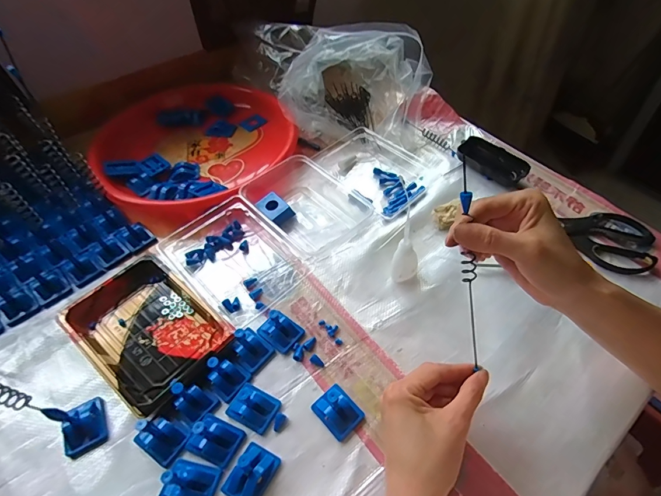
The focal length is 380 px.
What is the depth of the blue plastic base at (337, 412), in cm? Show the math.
Endpoints: (321, 395), (354, 430)
Real size ≈ 4.6 cm
Apparent size = √((354 - 321)² + (430 - 395)²) = 48 px
Distance from the camera = focal length × real size / apparent size = 380 × 4.6 / 48 = 36.4 cm
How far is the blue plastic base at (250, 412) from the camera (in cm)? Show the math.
Endpoints: (234, 397), (273, 419)
Real size ≈ 4.4 cm
Apparent size = √((273 - 234)² + (419 - 397)²) = 45 px
Distance from the camera = focal length × real size / apparent size = 380 × 4.4 / 45 = 37.2 cm
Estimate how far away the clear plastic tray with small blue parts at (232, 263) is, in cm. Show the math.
Endpoints: (195, 220), (285, 313)
Real size ≈ 15.9 cm
Apparent size = √((285 - 195)² + (313 - 220)²) = 129 px
Distance from the camera = focal length × real size / apparent size = 380 × 15.9 / 129 = 46.8 cm
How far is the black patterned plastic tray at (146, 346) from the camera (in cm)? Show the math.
Endpoints: (104, 281), (191, 382)
Real size ≈ 14.4 cm
Apparent size = √((191 - 104)² + (382 - 281)²) = 133 px
Distance from the camera = focal length × real size / apparent size = 380 × 14.4 / 133 = 41.1 cm
